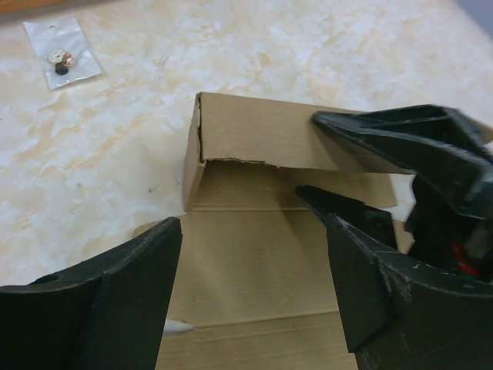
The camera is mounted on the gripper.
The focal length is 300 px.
[INFO] jaw tip to the box @ (254, 288) distance (cm): 11.4
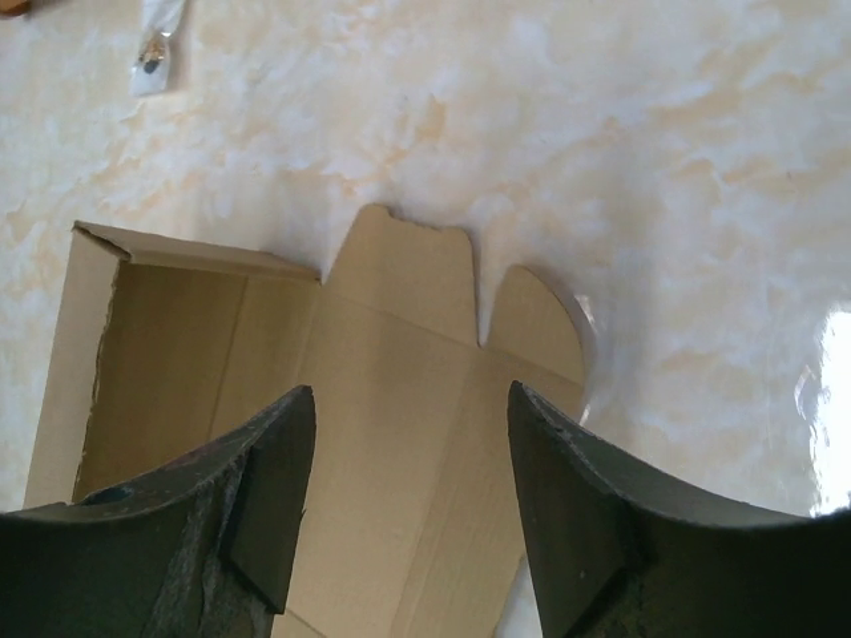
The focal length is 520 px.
[INFO] jaw tip to the cardboard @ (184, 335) distance (cm): 16.0
